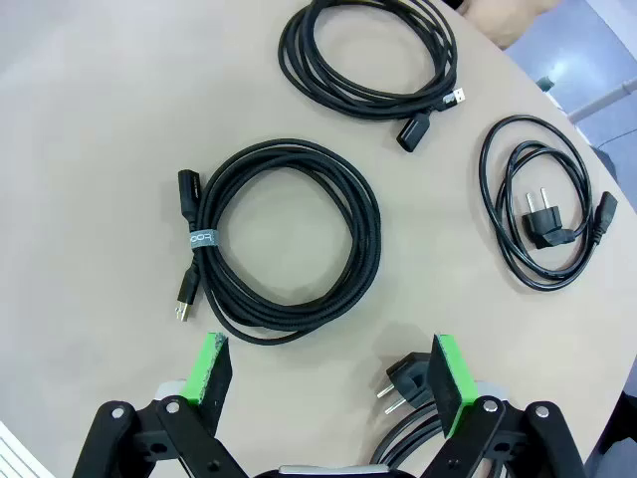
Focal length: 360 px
**Question:** Please report the distance between the lens and the round two-pin plug located at (542, 227). Measure in cm. Reply in plain English.
**Answer:** Approximately 26.8 centimeters.

**Question:** Compute the depth of the point at (88, 356) in camera coordinates. Measure in cm. Reply in plain English.
**Answer:** That's 21.9 centimeters.

**Question:** Tell me how far into the scene the thick braided black coil located at (366, 233) sits, measured from the camera. Measure in cm. Reply in plain English.
**Answer:** Depth: 25.3 centimeters.

**Question:** How far is the point at (473, 201) from where the picture was taken (cm)? Reply in plain English.
**Answer:** 28.5 centimeters or so.

**Question:** Can you tell if the point at (330, 448) is more than 50 centimeters away from the camera? (yes/no)
**Answer:** no

**Question:** Can you tell how far the point at (344, 164) is from the camera (cm)? Reply in plain English.
**Answer:** I'd estimate 25.6 centimeters.

**Question:** How far from the camera would you say the point at (90, 73) is (cm)? Reply in plain English.
**Answer:** 24.1 centimeters.

**Question:** From where this photo was taken, how far away is the point at (10, 234) (cm)? Reply in plain English.
**Answer:** I'd estimate 21.5 centimeters.

